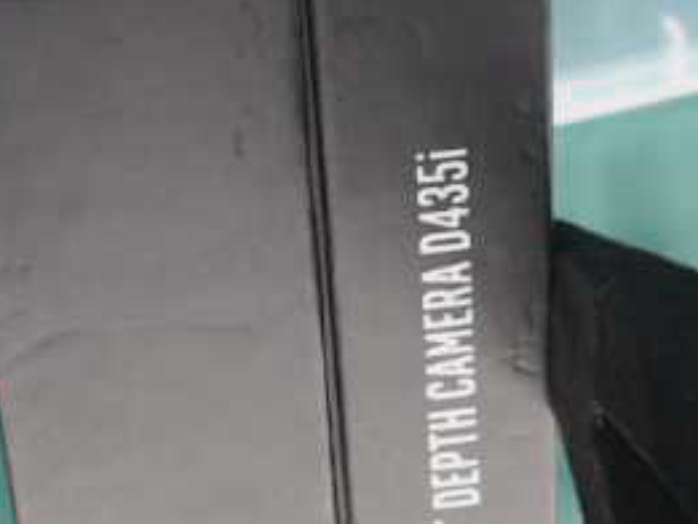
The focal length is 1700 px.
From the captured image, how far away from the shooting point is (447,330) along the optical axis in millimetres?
163

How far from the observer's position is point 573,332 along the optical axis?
0.515 feet

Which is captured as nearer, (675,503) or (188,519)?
(675,503)

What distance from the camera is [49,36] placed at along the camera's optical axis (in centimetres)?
14.6

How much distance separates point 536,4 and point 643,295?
2.9 cm

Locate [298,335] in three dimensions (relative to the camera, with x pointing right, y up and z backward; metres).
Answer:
(-0.005, -0.007, -0.161)

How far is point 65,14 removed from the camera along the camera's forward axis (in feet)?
0.476

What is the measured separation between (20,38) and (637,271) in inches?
2.21

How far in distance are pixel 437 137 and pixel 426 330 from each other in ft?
0.064

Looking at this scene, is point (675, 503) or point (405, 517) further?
point (405, 517)

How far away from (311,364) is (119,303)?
0.77 inches

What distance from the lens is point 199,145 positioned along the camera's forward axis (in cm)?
15.2

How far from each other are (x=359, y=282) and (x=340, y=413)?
0.56 inches

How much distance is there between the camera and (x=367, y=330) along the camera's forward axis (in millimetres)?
162

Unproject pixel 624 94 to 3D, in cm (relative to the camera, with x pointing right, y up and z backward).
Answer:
(5.4, 3.3, -33.6)

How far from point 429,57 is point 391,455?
41mm

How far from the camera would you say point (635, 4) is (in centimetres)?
35.3

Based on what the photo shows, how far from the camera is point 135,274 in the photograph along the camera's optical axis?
0.513 ft

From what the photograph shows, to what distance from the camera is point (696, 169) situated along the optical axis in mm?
551

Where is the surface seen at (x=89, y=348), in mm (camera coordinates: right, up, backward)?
(-24, -8, -159)
